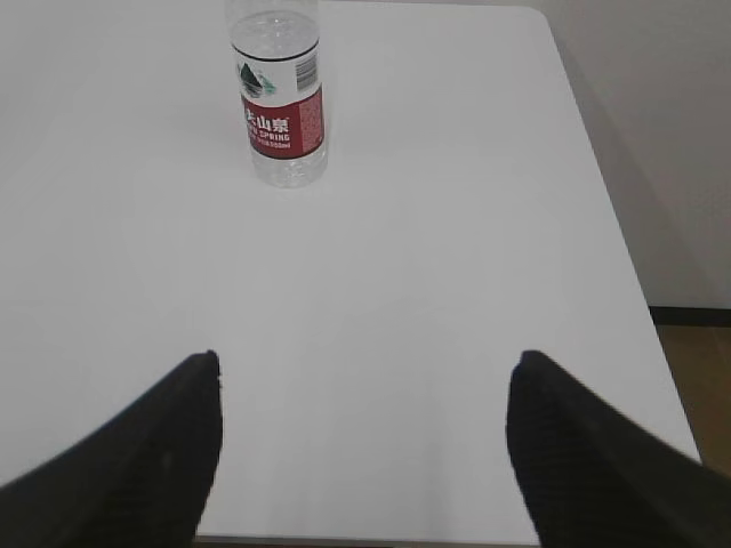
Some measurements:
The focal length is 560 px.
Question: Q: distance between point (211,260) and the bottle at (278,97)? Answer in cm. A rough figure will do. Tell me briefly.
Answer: From point (211,260) to the bottle at (278,97) it is 13 cm.

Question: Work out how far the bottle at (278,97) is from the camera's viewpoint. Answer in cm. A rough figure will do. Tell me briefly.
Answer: The bottle at (278,97) has a depth from the camera of 41 cm.

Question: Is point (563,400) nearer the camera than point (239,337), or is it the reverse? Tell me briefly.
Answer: Looking at point (563,400) and point (239,337), what sits nearer the lens is point (563,400).

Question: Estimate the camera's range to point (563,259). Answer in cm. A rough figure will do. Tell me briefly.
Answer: In camera coordinates, point (563,259) has a depth of 44 cm.

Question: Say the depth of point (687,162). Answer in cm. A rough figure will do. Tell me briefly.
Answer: The estimated depth of point (687,162) from the camera is 85 cm.

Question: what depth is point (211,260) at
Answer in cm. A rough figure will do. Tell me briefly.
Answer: The camera sees point (211,260) at a depth of 43 cm.

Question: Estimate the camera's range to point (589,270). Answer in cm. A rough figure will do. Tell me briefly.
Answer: Measured from the camera, point (589,270) is 43 cm away.

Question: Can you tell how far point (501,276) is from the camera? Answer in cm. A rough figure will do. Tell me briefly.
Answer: The depth of point (501,276) is 43 cm.

